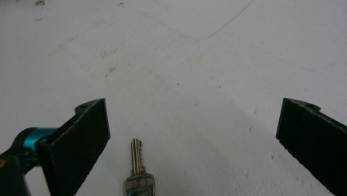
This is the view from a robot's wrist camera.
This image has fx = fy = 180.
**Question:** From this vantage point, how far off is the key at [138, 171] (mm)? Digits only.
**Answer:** 148

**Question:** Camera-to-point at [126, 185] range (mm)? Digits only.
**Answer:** 140

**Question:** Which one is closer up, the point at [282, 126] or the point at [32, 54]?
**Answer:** point at [282, 126]

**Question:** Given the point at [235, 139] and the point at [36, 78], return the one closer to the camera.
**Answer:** point at [235, 139]

